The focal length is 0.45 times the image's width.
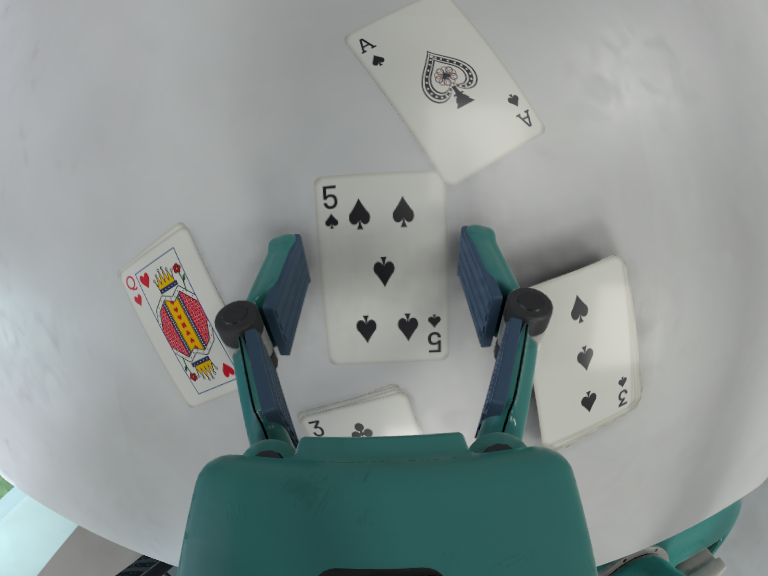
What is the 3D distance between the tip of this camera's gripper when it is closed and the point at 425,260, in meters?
0.026

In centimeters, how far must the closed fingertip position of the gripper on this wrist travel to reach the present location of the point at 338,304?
3.4

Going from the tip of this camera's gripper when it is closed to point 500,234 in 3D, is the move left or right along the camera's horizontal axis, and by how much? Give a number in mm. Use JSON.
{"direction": "right", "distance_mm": 54}

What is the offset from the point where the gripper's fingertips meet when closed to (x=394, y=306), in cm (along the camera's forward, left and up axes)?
(2.2, -0.5, -1.6)

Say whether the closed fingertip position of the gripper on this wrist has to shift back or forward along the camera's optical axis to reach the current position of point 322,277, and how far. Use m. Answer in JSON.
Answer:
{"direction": "forward", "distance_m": 0.020}

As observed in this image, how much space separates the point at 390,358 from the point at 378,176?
8.4 cm

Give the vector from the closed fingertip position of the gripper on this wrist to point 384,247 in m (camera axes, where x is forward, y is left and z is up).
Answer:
(0.017, -0.001, 0.010)

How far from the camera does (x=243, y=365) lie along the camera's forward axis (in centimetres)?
8.7

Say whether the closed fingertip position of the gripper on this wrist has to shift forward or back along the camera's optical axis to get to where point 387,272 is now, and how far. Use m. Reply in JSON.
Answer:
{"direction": "forward", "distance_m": 0.019}

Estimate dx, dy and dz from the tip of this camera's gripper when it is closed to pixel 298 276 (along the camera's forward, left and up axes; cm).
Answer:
(-0.5, 3.2, -0.3)

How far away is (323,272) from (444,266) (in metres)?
0.055

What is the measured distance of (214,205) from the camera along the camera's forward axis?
0.491 feet

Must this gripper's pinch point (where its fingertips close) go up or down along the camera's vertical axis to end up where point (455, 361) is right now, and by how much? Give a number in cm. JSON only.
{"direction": "down", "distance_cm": 4.3}

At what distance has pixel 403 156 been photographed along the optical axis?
145 mm

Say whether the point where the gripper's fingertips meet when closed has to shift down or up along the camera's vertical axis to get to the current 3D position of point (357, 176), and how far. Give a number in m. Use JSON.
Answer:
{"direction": "up", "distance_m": 0.041}

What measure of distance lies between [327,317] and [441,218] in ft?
0.226

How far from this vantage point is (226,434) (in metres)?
0.177

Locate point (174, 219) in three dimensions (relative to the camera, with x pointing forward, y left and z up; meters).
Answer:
(0.151, 0.105, 0.034)

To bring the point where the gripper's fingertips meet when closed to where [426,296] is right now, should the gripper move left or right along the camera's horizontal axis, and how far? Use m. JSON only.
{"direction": "right", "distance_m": 0.020}

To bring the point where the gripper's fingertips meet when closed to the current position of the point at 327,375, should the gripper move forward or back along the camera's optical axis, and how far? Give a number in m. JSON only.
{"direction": "forward", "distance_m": 0.031}
